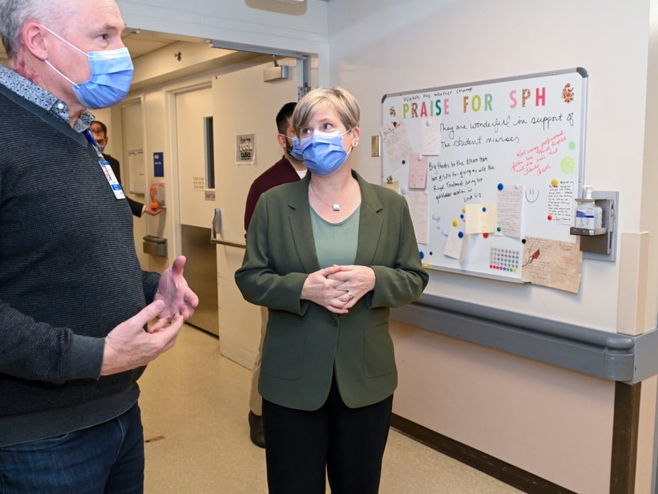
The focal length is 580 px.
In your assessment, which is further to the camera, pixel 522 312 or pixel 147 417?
pixel 147 417

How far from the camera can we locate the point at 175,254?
5190mm

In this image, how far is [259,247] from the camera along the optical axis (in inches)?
67.9

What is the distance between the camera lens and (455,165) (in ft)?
8.76

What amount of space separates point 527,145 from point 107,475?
1.93 meters

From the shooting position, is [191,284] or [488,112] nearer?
[488,112]

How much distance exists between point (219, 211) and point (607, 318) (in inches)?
110

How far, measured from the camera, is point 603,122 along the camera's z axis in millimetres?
2101

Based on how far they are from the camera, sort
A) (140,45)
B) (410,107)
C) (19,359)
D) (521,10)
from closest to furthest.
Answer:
(19,359) < (521,10) < (410,107) < (140,45)

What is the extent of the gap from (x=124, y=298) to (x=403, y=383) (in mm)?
2133

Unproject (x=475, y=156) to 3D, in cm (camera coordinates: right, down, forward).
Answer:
(65, -40, 258)

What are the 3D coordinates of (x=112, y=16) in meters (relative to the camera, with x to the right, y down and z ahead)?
(-0.43, -0.46, 1.17)

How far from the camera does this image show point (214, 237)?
426 centimetres

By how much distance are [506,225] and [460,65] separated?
76 cm

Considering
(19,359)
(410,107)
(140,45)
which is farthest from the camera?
(140,45)

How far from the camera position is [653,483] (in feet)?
7.59

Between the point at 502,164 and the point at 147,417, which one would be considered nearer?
the point at 502,164

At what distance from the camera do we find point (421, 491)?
2.53m

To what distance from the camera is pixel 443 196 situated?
2739 millimetres

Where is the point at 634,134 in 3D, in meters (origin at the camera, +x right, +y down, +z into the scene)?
(1.07, -0.40, 2.02)

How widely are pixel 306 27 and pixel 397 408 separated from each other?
2169 mm

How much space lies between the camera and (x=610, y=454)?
2.20 meters

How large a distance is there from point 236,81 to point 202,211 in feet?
4.04
